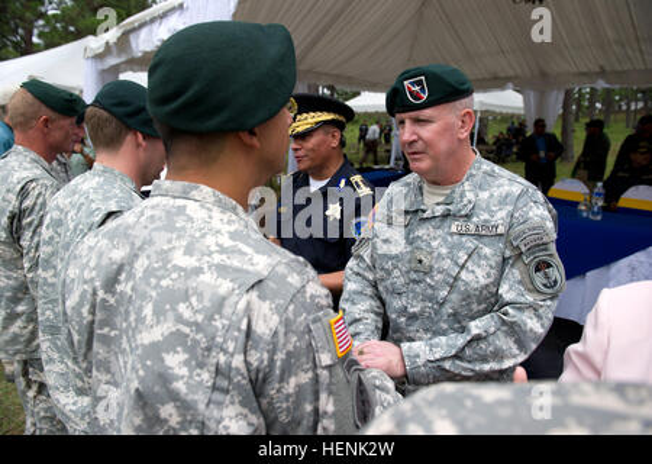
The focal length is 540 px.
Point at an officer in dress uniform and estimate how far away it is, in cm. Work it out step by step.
Location: (322, 190)
Edge pixels: (319, 96), (335, 299)
Span in pixels = √((335 - 319)² + (299 - 96)²) = 204 px
Actual span ≈ 67.8 cm
Distance from the camera = focal length × actual span / span in pixels = 540 × 67.8 / 204 = 179.5 cm
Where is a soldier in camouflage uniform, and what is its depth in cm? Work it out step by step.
Location: (209, 263)
Edge pixels: (209, 431), (212, 22)
Span in pixels = √((212 - 209)² + (431 - 22)²) = 409 px
Actual span ≈ 59.2 cm
Distance from the camera = focal length × actual span / span in pixels = 540 × 59.2 / 409 = 78.2 cm
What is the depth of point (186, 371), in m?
0.74
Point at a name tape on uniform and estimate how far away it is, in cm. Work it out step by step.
Location: (477, 228)
Edge pixels: (451, 226), (503, 229)
Span in pixels = √((503 - 451)² + (229 - 226)²) = 52 px
Actual span ≈ 12.1 cm
Distance from the camera = focal length × actual span / span in pixels = 540 × 12.1 / 52 = 125.7 cm
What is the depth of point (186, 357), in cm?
74.1
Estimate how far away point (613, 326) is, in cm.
86.3
